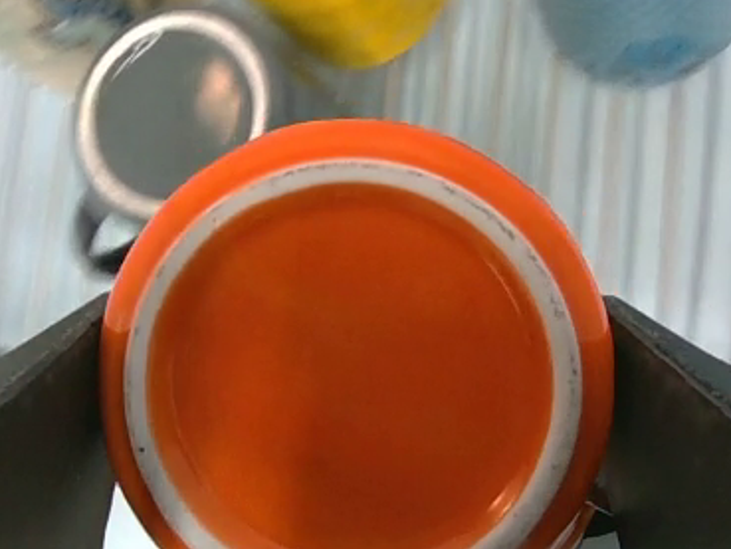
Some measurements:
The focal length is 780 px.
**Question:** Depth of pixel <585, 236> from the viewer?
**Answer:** Maybe 13.7 in.

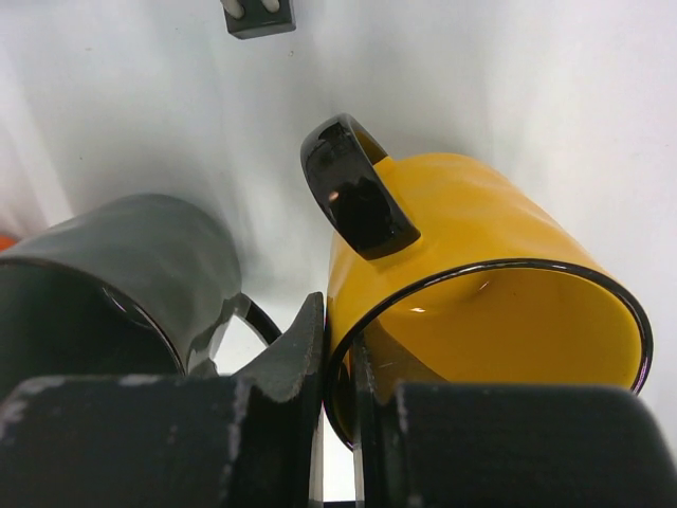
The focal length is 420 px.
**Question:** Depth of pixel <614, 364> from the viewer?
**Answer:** Maybe 4.7 in.

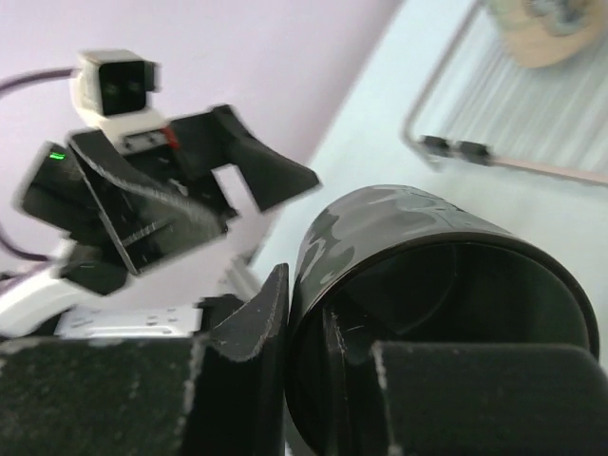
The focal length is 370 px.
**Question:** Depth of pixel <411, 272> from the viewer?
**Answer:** Maybe 7.2 in.

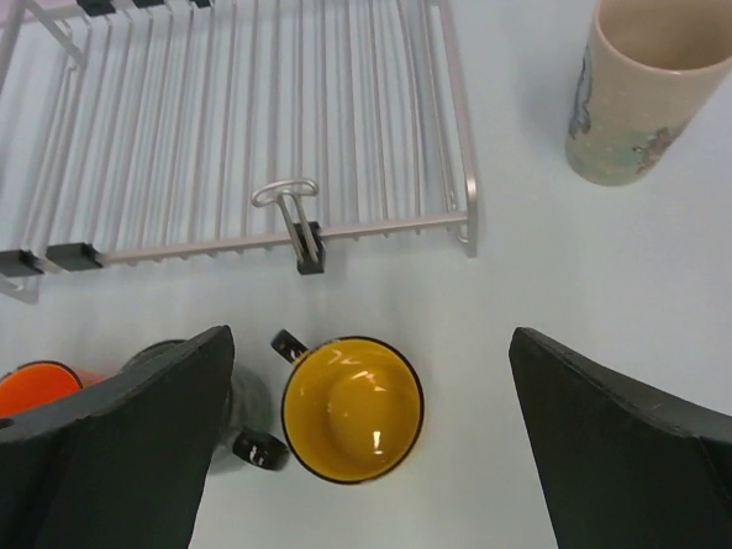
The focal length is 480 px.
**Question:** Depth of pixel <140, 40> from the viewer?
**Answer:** Maybe 22.4 in.

